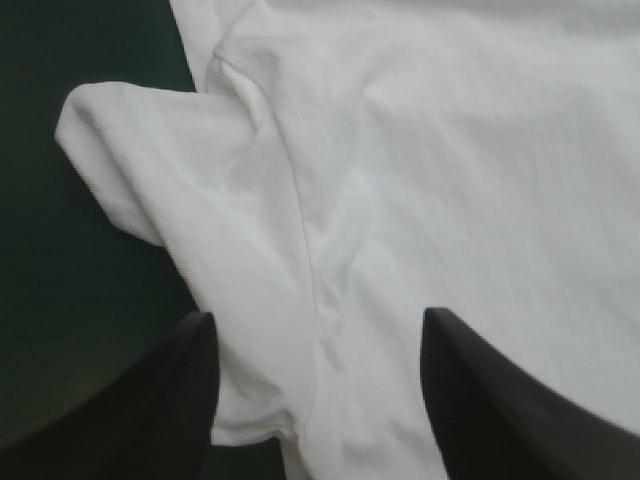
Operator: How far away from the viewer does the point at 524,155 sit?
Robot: 24.7 centimetres
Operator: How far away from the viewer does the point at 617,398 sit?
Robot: 22.9 centimetres
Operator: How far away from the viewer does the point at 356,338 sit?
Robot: 23.1 centimetres
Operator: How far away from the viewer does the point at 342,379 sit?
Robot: 22.8 centimetres
